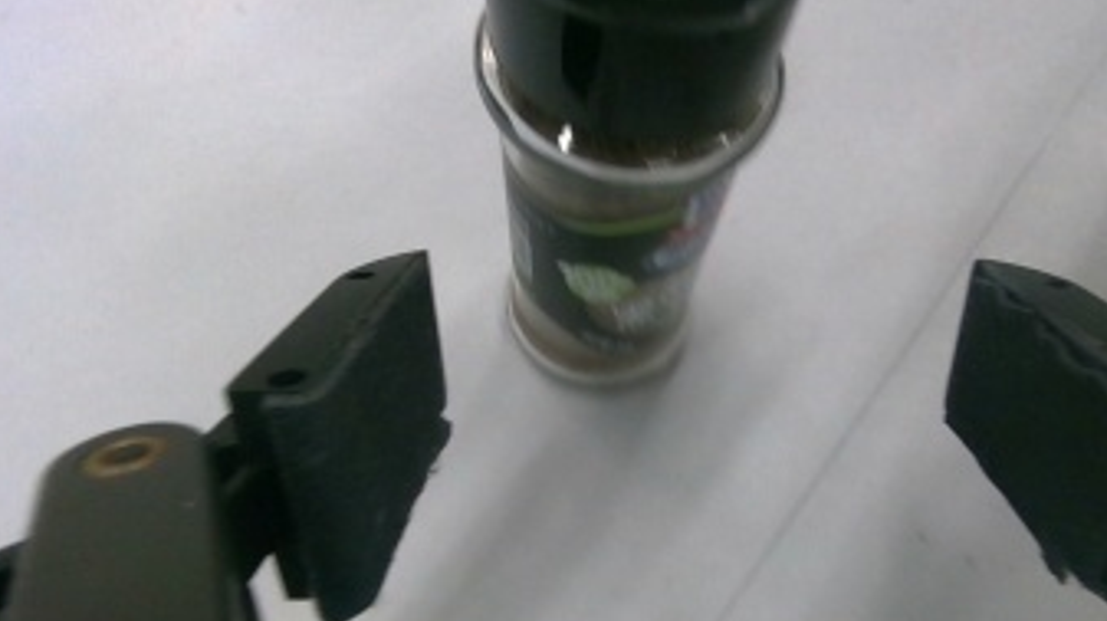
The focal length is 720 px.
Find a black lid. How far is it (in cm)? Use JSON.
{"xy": [635, 54], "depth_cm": 7.3}
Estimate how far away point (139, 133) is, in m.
0.169
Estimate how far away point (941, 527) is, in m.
0.155
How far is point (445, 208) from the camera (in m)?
0.172
